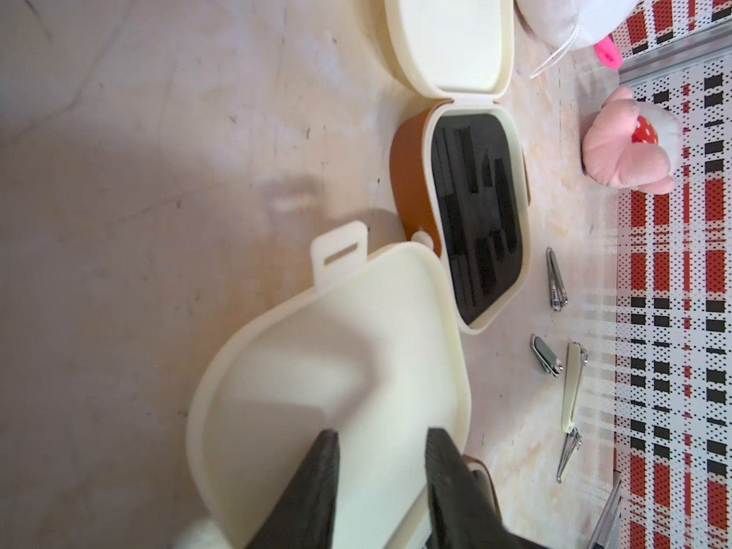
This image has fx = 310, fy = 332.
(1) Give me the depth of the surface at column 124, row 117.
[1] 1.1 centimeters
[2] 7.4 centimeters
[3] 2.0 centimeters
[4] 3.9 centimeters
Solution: 2
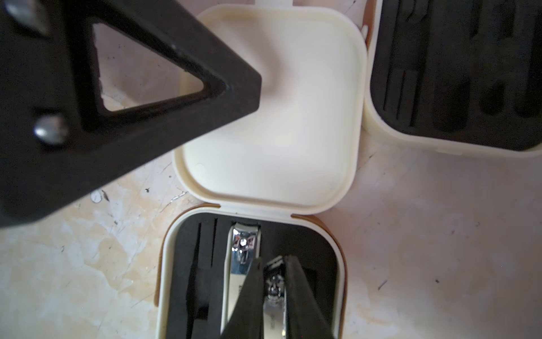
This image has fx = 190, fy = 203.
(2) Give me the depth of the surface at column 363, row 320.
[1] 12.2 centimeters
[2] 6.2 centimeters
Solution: 1
